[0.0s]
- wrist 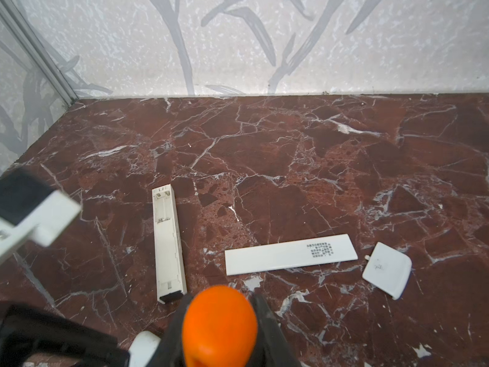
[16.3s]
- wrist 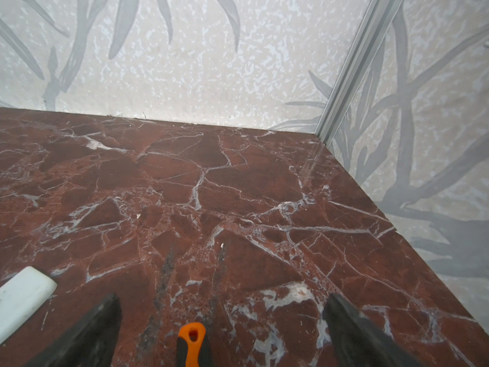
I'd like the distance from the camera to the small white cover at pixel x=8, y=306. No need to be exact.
0.13 m
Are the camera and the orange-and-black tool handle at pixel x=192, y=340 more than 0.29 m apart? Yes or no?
no
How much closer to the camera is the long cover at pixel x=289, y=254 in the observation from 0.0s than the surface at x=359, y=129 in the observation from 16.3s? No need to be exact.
0.20 m
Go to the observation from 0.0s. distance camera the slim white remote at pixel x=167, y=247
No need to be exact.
0.25 m
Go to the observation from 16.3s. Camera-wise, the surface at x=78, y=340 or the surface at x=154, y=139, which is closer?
the surface at x=78, y=340
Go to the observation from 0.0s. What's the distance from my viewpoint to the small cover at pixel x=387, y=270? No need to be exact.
0.24 m
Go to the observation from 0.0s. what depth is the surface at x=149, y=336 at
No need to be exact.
0.20 m
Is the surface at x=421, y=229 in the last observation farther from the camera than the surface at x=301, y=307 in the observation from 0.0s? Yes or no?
yes
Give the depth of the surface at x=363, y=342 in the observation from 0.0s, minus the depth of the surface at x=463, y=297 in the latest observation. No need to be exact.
-0.08 m
